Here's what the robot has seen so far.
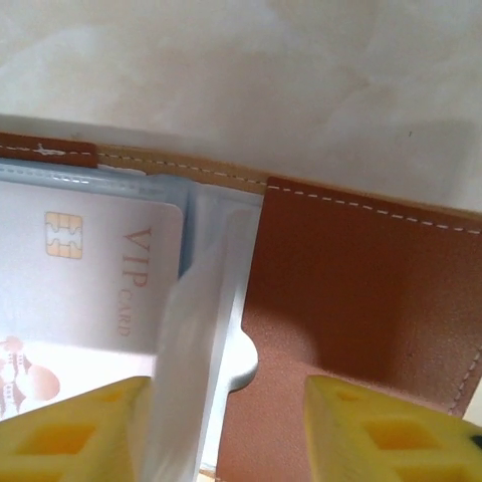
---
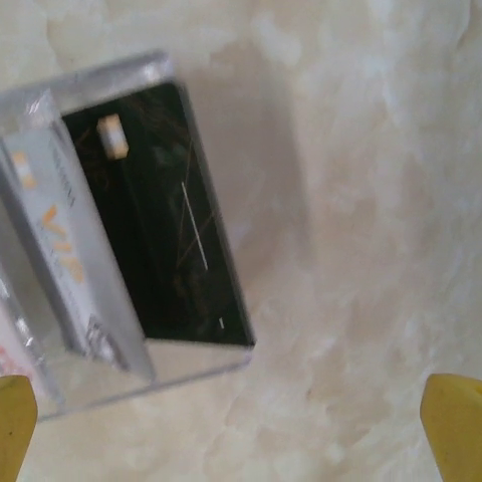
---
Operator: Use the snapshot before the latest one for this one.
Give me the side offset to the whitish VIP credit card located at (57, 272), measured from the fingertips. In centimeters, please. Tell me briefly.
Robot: Around 4.5 centimetres to the left.
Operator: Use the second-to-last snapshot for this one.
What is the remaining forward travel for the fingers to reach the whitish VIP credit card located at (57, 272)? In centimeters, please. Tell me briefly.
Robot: Around 2.1 centimetres forward.
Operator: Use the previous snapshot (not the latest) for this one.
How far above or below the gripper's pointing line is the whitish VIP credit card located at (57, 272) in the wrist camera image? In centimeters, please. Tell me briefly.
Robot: About 2.1 centimetres up.
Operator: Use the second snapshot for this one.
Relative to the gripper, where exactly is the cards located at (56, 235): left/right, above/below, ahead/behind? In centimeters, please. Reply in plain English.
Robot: 5.6 centimetres to the left, 2.0 centimetres up and 4.8 centimetres forward in the hand's frame.
